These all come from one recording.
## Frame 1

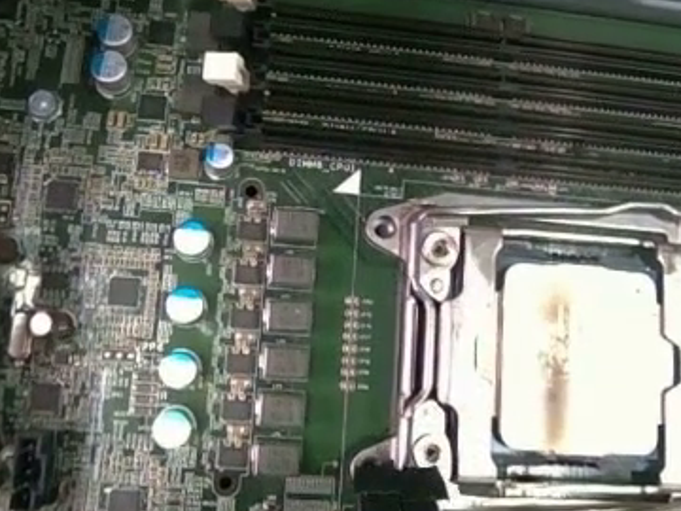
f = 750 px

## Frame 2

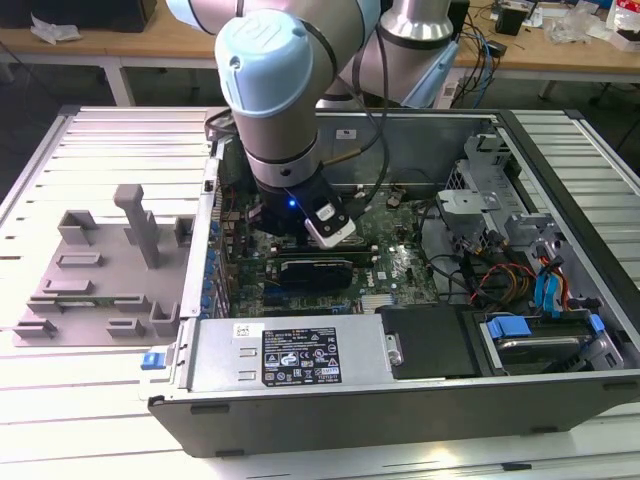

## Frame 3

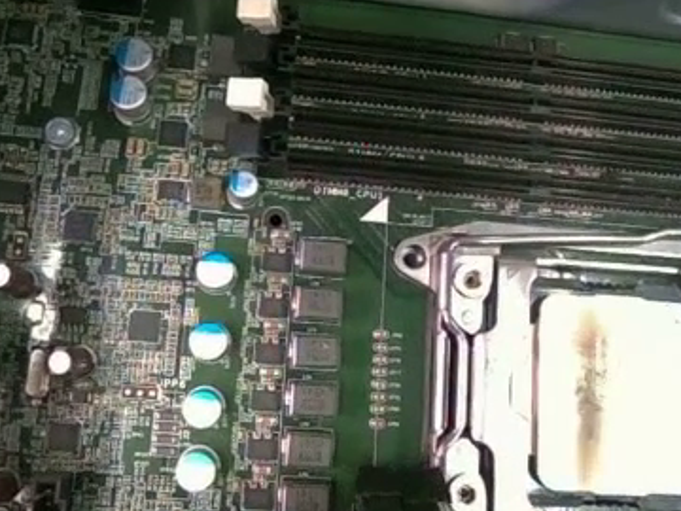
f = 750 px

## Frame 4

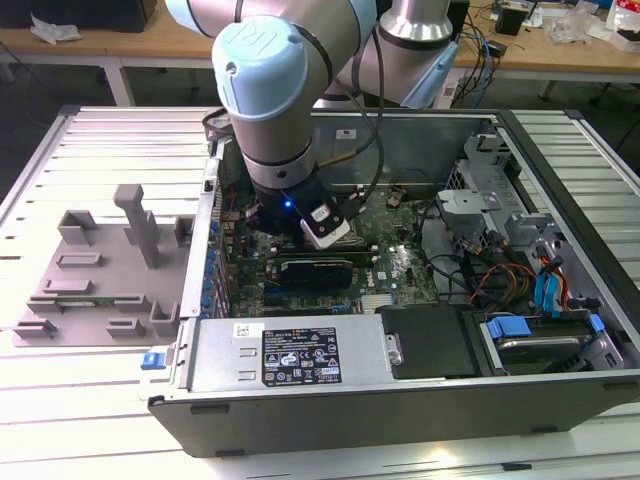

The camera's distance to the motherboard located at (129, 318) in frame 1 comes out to seven inches.
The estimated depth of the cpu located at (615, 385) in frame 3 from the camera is seven inches.
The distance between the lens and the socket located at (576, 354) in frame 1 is seven inches.
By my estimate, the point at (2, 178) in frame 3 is seven inches from the camera.
